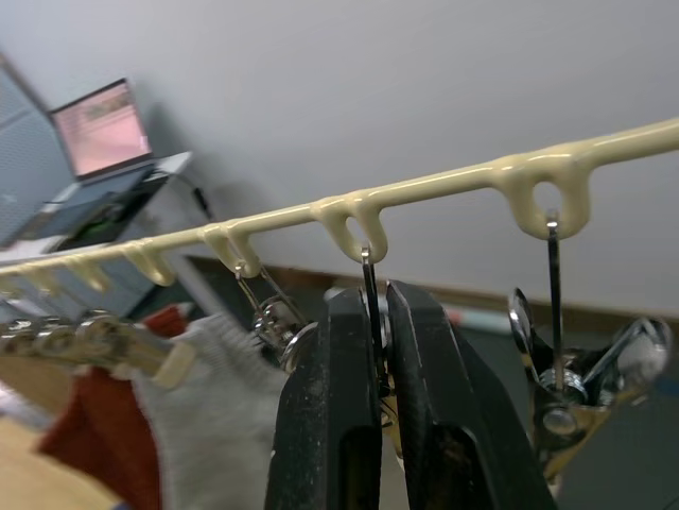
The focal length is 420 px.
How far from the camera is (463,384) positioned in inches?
2.55

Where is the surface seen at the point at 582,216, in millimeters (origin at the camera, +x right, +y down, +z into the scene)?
(55, -9, 95)

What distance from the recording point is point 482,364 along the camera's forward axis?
7.0 cm

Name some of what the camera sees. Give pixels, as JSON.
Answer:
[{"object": "free clip", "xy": [370, 277]}]

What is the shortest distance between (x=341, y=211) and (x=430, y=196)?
22mm

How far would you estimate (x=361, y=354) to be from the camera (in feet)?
0.228

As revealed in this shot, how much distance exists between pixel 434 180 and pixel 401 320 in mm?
36

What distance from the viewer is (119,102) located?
113.9 centimetres

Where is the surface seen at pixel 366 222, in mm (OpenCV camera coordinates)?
(6, -8, 105)

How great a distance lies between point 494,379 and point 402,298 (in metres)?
0.026

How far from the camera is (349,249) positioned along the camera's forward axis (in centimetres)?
11.3

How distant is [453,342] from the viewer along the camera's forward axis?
7.3cm

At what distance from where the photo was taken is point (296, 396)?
6.7 centimetres

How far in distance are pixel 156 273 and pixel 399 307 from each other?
103mm

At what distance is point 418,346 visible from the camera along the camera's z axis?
7.1cm
